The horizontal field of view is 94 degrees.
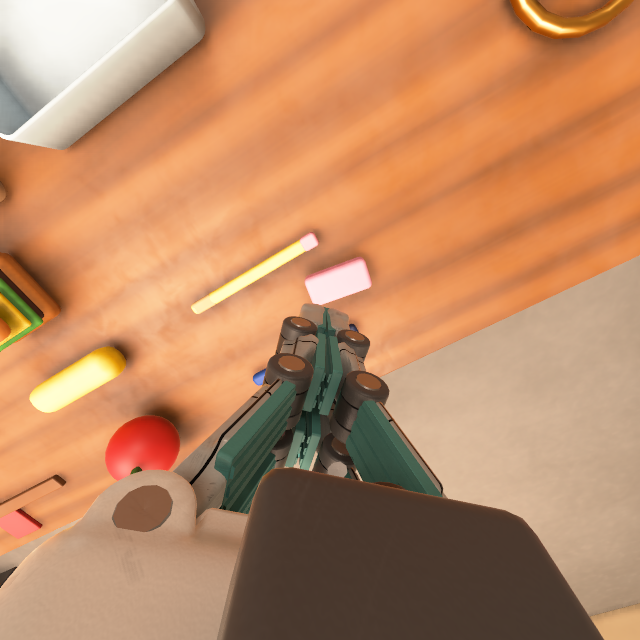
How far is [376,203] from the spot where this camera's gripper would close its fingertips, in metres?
0.181

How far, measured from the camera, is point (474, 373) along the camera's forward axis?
4.070ft

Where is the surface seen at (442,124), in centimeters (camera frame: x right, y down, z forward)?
(10.1, -16.1, 24.4)

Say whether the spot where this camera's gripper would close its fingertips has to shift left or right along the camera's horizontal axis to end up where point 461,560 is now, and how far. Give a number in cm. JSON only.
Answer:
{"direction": "right", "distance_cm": 1.6}

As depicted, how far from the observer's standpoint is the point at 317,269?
28.9cm

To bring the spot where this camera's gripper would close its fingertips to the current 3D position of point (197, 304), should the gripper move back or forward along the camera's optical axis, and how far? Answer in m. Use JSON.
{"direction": "forward", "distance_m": 0.143}

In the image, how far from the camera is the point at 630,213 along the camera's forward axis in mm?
270

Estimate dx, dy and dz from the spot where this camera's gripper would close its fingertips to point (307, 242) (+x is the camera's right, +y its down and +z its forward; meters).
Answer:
(-0.008, -0.090, 0.119)

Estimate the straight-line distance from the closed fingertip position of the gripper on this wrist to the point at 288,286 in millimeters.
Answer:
159

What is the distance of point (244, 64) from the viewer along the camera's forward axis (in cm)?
22.9

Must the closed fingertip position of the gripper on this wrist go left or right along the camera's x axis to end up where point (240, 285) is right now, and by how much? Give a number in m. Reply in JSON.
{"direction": "left", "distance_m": 0.073}

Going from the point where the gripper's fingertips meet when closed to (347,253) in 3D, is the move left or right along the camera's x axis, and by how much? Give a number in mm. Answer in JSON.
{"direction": "right", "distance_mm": 29}

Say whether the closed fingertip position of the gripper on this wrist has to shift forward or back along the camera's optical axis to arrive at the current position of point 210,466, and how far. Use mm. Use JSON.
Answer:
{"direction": "back", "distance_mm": 88}

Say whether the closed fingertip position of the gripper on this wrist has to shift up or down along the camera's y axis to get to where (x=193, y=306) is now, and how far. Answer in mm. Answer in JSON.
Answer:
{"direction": "up", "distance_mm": 34}

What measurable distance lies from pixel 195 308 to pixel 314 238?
136mm

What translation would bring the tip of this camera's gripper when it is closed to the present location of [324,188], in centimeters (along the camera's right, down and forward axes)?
(0.7, -13.7, 11.4)

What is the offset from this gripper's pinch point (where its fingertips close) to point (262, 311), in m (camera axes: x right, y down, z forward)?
(-0.056, -0.029, 0.157)

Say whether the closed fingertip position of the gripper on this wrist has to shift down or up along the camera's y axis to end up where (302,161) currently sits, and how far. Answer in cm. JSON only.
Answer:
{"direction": "up", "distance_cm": 15.6}
